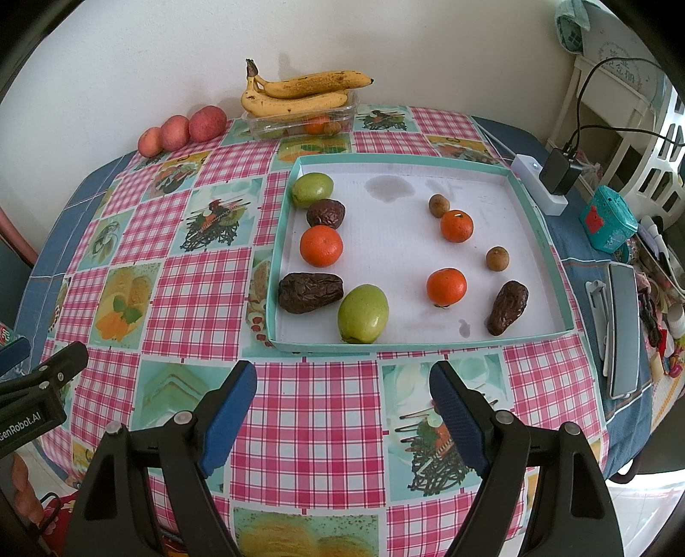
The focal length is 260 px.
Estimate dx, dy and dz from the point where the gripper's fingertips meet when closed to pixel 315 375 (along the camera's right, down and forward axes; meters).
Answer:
(-0.022, 0.031, 0.080)

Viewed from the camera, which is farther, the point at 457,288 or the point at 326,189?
the point at 326,189

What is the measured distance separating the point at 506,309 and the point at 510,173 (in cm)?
21.0

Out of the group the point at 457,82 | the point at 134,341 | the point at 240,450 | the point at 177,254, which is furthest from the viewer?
the point at 457,82

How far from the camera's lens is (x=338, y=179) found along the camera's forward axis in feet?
1.005

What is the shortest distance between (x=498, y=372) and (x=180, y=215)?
1.399 ft

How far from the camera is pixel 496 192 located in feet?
0.967

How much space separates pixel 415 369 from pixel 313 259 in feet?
0.426

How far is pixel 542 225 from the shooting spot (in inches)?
10.87

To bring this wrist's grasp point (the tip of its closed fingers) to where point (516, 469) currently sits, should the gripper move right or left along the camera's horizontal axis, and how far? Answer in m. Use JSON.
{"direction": "right", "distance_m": 0.043}

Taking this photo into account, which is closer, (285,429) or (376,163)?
(285,429)

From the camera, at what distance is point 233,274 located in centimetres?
25.8

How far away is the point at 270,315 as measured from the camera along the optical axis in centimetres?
20.6

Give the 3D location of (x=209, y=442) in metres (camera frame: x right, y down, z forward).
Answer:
(-0.038, 0.043, 0.060)

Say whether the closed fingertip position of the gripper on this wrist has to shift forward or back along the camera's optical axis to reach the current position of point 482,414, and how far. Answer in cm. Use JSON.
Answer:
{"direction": "back", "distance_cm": 6.1}

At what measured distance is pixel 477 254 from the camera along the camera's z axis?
0.253 metres

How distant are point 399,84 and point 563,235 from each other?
0.412 metres

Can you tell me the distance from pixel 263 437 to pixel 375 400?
0.096 meters

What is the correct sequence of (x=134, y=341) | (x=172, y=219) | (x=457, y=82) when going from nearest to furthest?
(x=134, y=341)
(x=172, y=219)
(x=457, y=82)

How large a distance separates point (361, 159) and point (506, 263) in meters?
0.208

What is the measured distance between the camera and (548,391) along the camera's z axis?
18.4 centimetres

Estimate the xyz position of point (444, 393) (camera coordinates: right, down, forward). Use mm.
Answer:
(39, 38, 90)

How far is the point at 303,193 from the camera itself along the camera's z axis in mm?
260

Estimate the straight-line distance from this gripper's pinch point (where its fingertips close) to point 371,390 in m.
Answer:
0.086

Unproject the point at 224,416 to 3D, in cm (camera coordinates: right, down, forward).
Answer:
(-3.8, 3.9, 7.3)

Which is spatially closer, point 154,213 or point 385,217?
point 385,217

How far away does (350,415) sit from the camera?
0.191 m
